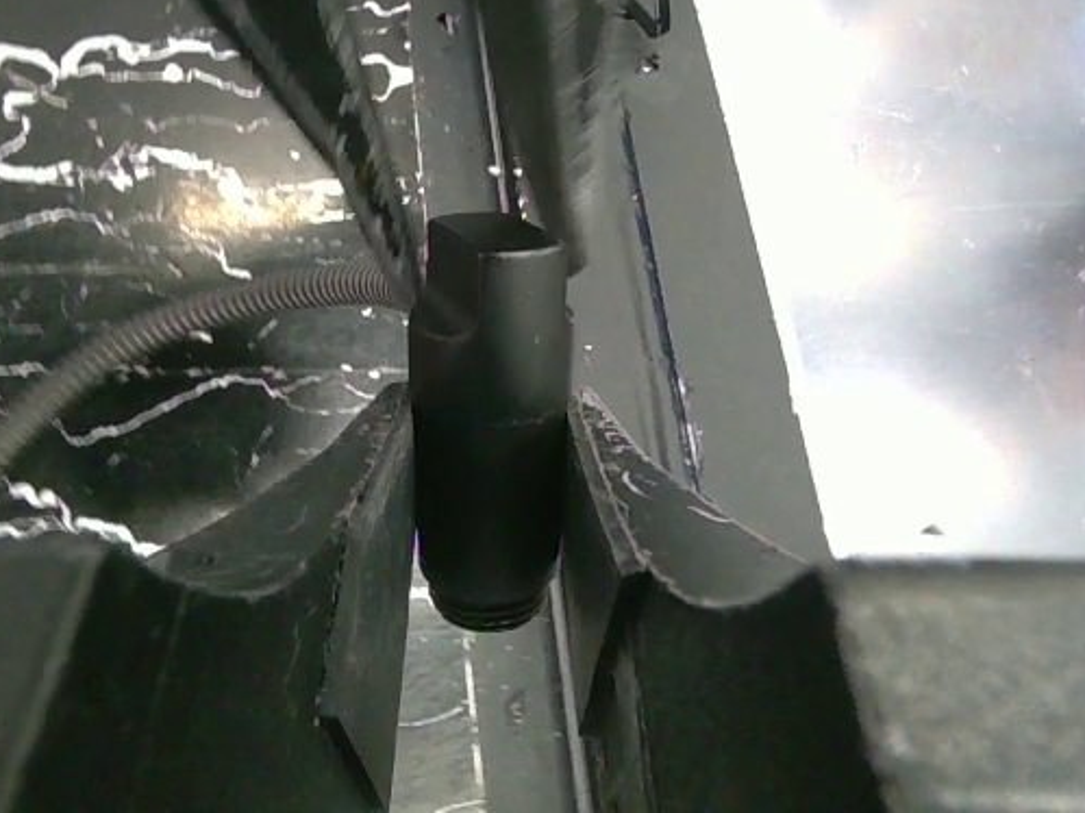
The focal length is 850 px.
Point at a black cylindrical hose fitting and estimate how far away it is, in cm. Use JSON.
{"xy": [492, 335], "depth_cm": 11.5}
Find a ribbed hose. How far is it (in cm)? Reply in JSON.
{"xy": [118, 342], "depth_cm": 30.0}
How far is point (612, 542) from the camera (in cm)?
8.3
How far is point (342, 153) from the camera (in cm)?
13.0
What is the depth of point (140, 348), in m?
0.301
